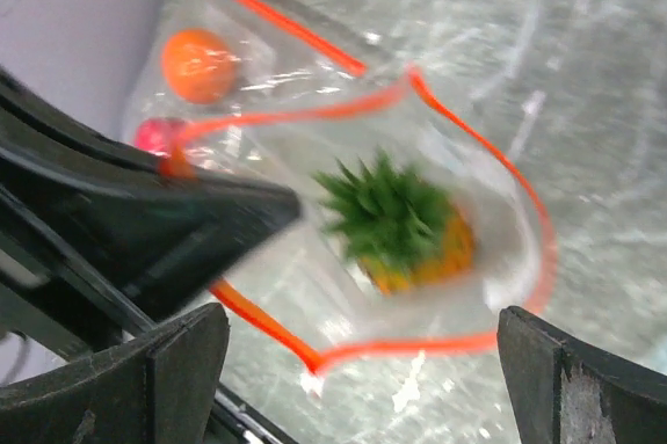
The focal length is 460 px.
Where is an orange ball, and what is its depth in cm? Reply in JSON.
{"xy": [200, 65], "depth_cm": 48.3}
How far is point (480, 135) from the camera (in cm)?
41.4
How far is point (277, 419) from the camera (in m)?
0.525
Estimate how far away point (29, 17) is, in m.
0.512
